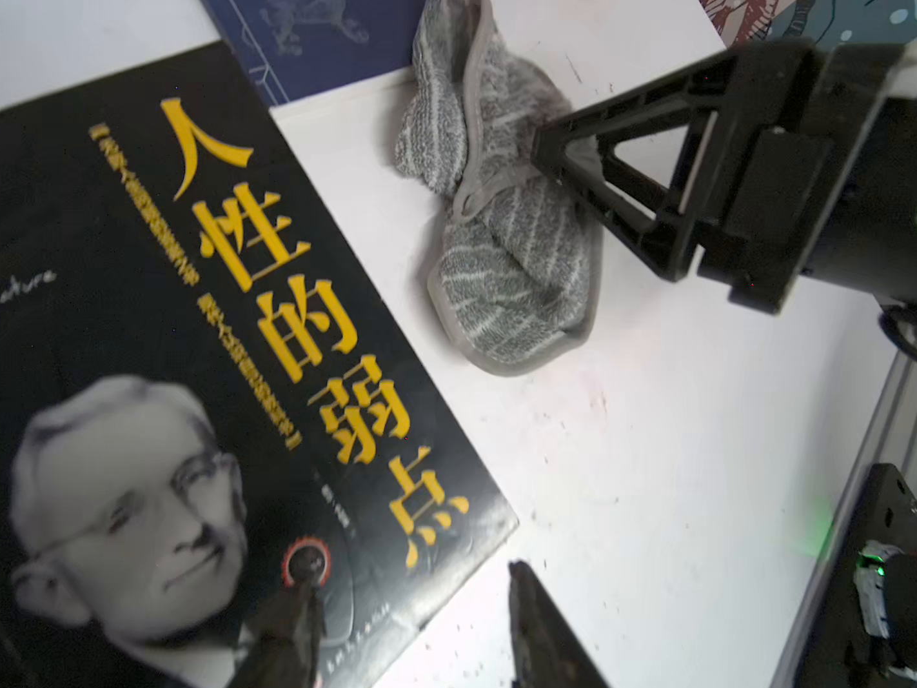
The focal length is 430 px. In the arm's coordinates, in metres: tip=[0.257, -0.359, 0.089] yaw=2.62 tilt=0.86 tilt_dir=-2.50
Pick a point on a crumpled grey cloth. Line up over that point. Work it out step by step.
Crumpled grey cloth: pixel (498, 241)
Spot straight below the gripper: (337, 550)
Offset right in the image ≈ 0.073 m
Offset up in the image ≈ 0.125 m
Image right, in the arm's axes = (cos(yaw), sin(yaw)) = (cos(2.62), sin(2.62)) = (-0.867, 0.498)
Image up, in the arm's axes = (-sin(yaw), cos(yaw)) = (-0.498, -0.867)
Move = offset right × image right + offset up × image up = 0.073 × (-0.867, 0.498) + 0.125 × (-0.498, -0.867) = (-0.126, -0.072) m
New position = tip + move = (0.257, -0.359) + (-0.126, -0.072) = (0.131, -0.431) m
Distance to move = √((-0.126)² + (-0.072)²) = 0.145 m
Already lined up (within 0.02 m)? 0.145 ≥ 0.02, so no
